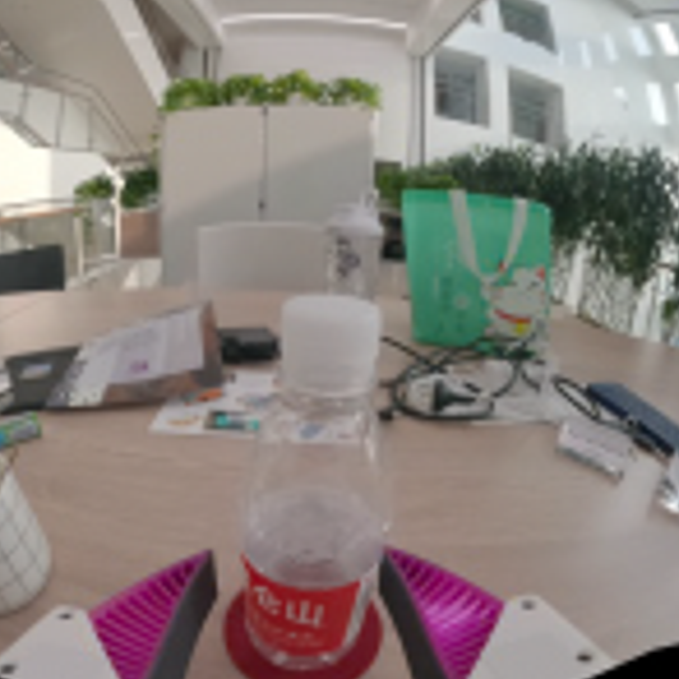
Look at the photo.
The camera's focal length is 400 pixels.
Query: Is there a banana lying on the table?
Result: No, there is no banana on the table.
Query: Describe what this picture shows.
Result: A gripper with magenta ribbed fingers is around a clear plastic bottle on a wooden table, with a tote bag, cables, papers and other items behind it and leafy plants in the background.
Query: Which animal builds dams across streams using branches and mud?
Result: Beavers build dams from branches and mud.
Query: what is distance between the green bag located at (478, 260) and the spot at pixel (404, 547)
Result: About 45 centimetres.
Query: In this picture, how far from the camera is the spot at pixel (127, 163)?
Result: Looks like 486 centimetres.
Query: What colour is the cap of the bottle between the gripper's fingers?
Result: White
Query: What's the depth of the light wooden table located at (173, 496) in this frame?
Result: 27 centimetres from the camera.
